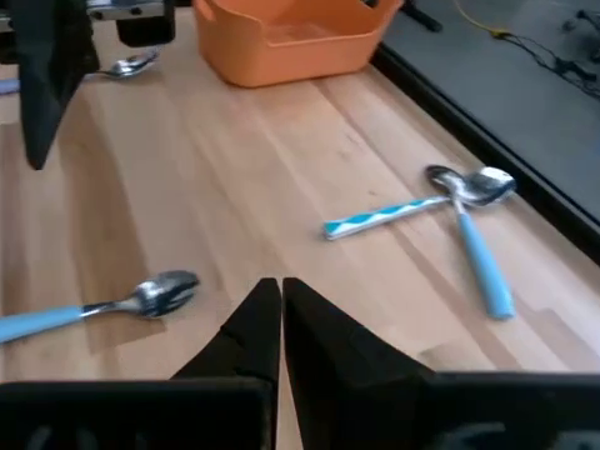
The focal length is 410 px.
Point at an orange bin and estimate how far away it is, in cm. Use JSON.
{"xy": [304, 30], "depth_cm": 51.4}
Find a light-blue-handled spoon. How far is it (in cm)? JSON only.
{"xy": [163, 294], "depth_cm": 23.9}
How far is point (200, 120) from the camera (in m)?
0.376
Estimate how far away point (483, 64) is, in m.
2.518
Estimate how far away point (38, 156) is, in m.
0.189
